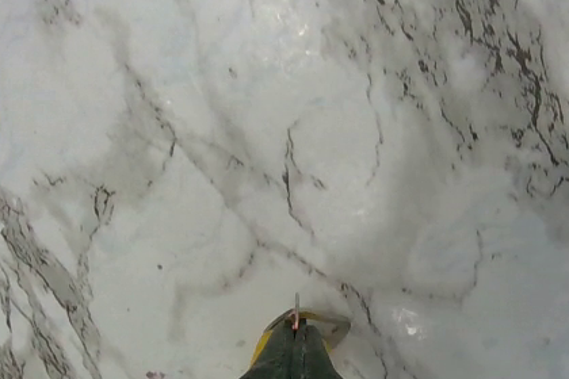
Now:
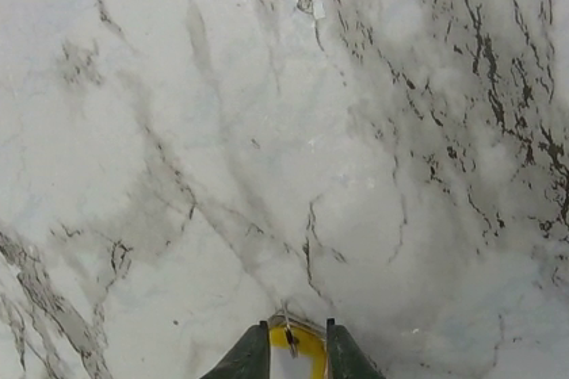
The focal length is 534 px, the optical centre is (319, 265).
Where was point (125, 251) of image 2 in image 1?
[107, 195]
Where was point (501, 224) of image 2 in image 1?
[475, 136]
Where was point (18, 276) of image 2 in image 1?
[2, 232]
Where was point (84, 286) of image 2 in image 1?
[68, 236]
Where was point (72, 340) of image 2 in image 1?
[57, 295]
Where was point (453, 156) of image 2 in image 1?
[424, 70]
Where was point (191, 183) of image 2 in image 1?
[171, 119]
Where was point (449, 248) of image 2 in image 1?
[425, 165]
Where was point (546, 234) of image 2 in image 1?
[518, 143]
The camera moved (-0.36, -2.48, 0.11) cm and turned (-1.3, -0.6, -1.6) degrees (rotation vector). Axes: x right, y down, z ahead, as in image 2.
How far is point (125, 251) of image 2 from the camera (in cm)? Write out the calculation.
Same point in image 1: (107, 195)
Lens distortion: small
With the camera's turn undone = (107, 195) rotated by (1.3, 0.6, 1.6) degrees = (115, 177)
Shift in y = 177 − 251 = -74 px
Pixels from centre = 177 − 265 = -88 px
Depth = (focal length × move down − pixels from centre × move ahead) / shift = (534 × (-2.48) − (-88) × 0.11) / (-74) = (-1324.32 − (-9.68)) / (-74) = -1314.64 / (-74) = 17.8 cm
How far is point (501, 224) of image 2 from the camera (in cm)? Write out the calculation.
Same point in image 1: (475, 136)
Lens distortion: small
With the camera's turn undone = (475, 136) rotated by (1.3, 0.6, 1.6) degrees = (486, 127)
Shift in y = 127 − 224 = -97 px
Pixels from centre = 127 − 265 = -138 px
Depth = (focal length × move down − pixels from centre × move ahead) / shift = (534 × (-2.48) − (-138) × 0.11) / (-97) = (-1324.32 − (-15.18)) / (-97) = -1309.14 / (-97) = 13.5 cm
